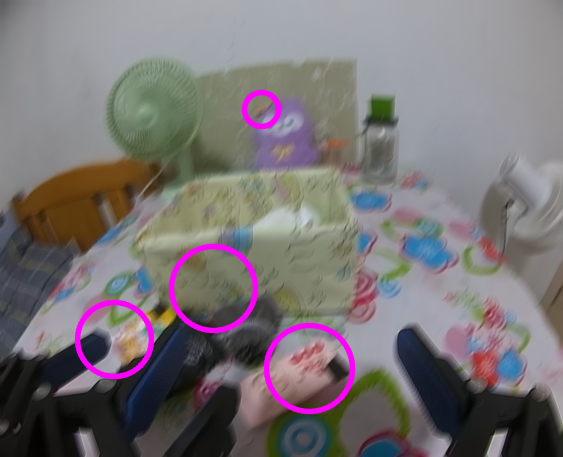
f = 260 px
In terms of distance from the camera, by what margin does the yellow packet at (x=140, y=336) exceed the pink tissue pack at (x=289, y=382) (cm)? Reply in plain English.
Something like 3.1 centimeters.
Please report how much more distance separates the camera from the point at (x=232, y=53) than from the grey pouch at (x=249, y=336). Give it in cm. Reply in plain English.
35.8 centimeters, approximately.
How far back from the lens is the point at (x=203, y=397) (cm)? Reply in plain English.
Maybe 17.2 centimeters.
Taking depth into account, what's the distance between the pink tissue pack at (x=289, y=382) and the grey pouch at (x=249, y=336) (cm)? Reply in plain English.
4.7 centimeters or so.
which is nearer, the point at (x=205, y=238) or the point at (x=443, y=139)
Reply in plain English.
Closer: the point at (x=205, y=238)
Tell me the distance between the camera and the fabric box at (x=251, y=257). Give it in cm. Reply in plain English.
I'd estimate 20.5 centimeters.
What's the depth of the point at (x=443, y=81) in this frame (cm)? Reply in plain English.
It's 51.6 centimeters away.
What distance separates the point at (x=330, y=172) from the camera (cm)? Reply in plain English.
Depth: 31.5 centimeters.
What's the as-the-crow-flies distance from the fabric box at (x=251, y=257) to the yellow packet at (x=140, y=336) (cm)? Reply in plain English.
Close to 13.0 centimeters.
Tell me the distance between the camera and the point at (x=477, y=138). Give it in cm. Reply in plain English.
The depth is 56.9 centimeters.
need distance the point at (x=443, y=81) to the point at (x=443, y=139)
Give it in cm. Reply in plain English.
Around 16.5 centimeters.
